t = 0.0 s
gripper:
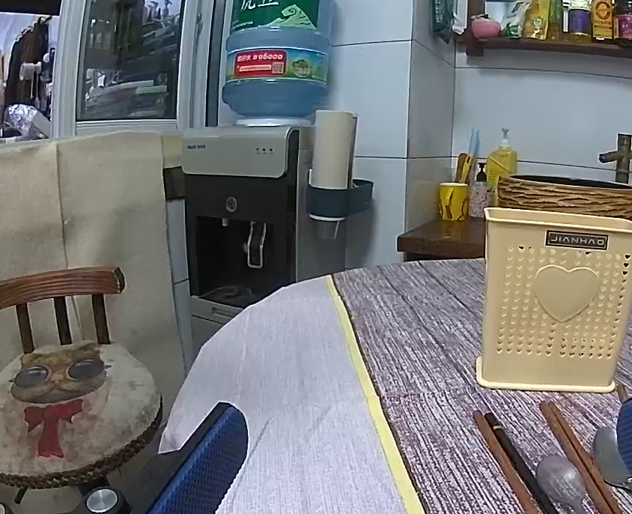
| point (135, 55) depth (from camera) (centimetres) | 101.6 |
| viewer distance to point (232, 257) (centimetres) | 109.3 |
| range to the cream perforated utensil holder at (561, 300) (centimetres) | 33.8 |
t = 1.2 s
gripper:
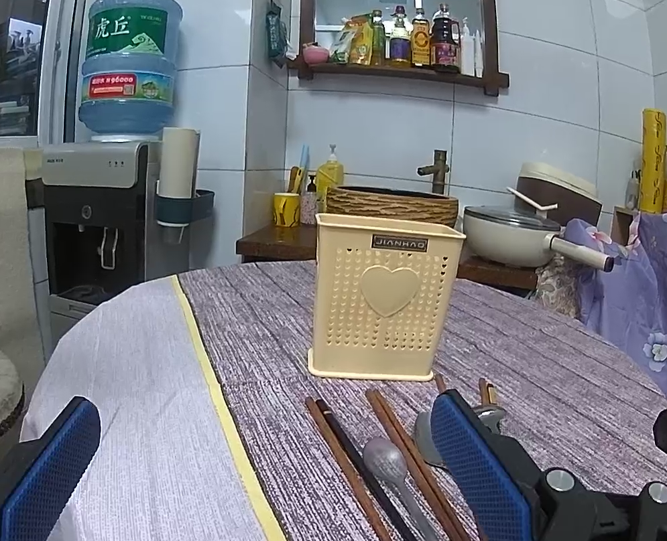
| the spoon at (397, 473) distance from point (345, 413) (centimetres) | 8.5 |
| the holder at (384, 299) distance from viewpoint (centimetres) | 38.7 |
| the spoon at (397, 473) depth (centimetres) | 26.9 |
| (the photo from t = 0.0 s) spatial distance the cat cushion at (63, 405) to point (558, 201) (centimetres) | 99.7 |
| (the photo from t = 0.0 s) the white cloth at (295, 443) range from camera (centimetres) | 31.8 |
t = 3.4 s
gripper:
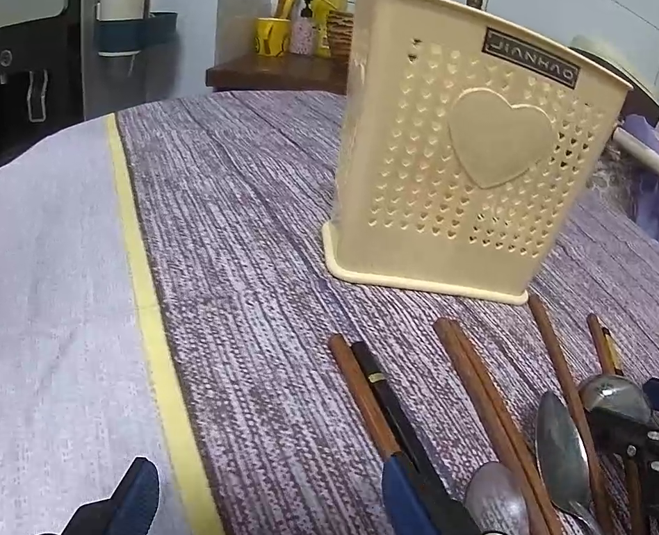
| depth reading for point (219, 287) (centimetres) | 21.1 |
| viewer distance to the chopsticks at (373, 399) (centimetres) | 16.6 |
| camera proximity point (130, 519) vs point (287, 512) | point (130, 519) |
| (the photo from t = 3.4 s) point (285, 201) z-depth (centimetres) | 29.6 |
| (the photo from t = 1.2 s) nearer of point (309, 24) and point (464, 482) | point (464, 482) |
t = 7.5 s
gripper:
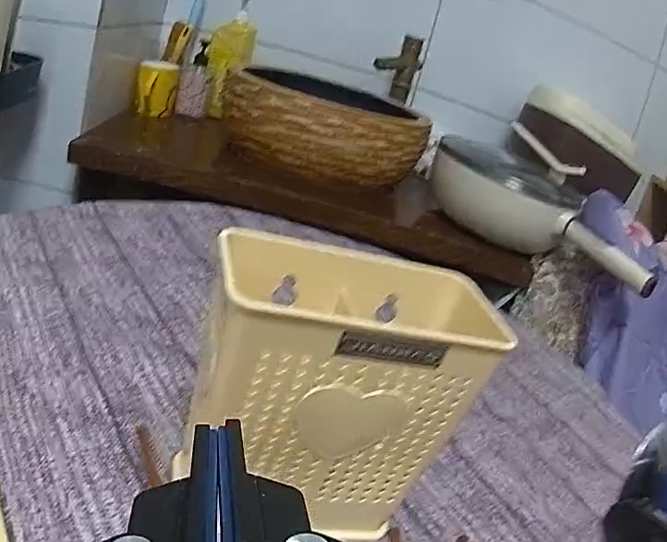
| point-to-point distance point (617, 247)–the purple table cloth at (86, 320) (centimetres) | 81.1 |
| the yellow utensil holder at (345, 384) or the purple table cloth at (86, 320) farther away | purple table cloth |
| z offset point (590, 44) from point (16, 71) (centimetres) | 52.6 |
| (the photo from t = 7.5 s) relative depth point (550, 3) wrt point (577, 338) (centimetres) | 23.4 |
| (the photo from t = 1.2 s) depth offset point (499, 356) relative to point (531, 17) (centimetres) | -69.9 |
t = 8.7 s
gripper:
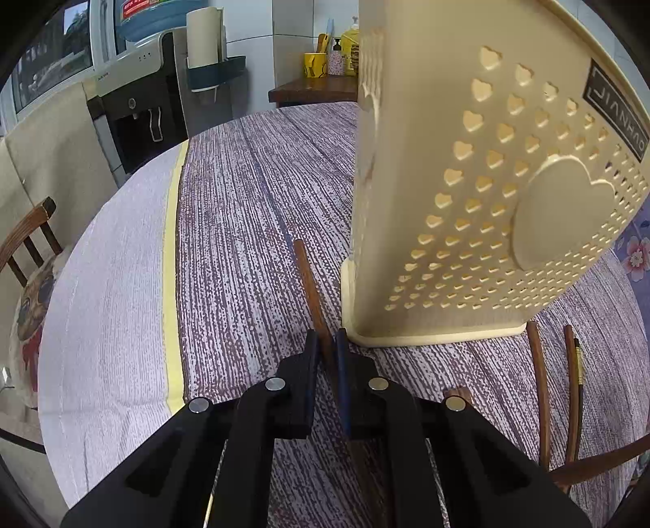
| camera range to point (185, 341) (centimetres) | 12.5 |
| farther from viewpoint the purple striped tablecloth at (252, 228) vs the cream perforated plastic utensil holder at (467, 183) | purple striped tablecloth |
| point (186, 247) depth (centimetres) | 16.8 |
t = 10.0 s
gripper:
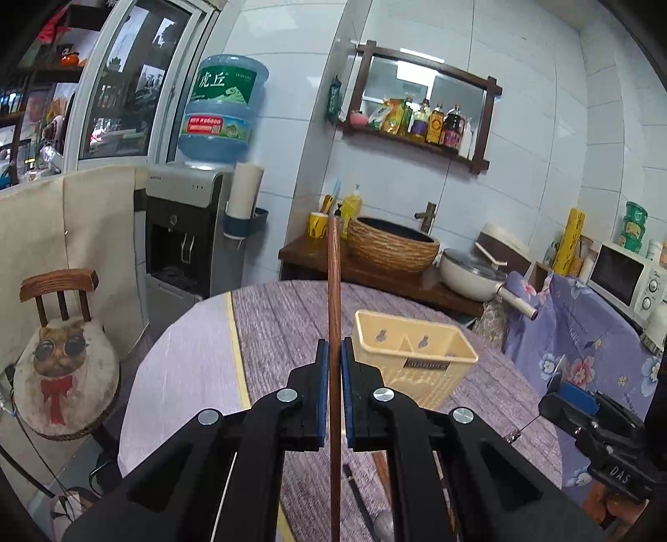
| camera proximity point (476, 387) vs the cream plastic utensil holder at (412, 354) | cream plastic utensil holder at (412, 354) |
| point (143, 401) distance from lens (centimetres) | 23.5 |
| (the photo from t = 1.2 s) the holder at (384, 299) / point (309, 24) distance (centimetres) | 128.4 |
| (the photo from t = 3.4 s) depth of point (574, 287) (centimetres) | 29.0 |
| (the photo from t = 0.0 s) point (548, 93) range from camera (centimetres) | 120.6 |
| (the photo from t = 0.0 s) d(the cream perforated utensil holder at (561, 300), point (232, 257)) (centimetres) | 85.6 |
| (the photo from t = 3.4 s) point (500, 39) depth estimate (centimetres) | 15.9 |
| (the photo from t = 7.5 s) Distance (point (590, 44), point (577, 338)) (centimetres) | 73.6 |
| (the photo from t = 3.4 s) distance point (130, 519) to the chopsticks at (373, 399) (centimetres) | 10.9 |
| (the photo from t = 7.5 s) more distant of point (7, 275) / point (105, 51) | point (105, 51) |
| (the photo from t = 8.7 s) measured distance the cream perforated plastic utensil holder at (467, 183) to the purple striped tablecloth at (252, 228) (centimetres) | 16.0 |
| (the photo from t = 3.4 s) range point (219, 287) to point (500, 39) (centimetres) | 18.1 |
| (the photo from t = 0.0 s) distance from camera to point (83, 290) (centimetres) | 72.7 |
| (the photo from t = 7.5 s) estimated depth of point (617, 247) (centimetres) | 86.2 |
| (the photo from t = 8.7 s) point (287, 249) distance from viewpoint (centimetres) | 16.8 |
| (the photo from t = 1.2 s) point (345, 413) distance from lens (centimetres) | 34.3 |
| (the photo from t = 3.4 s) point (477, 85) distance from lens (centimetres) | 17.3 |
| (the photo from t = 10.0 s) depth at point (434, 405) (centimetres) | 27.6 |
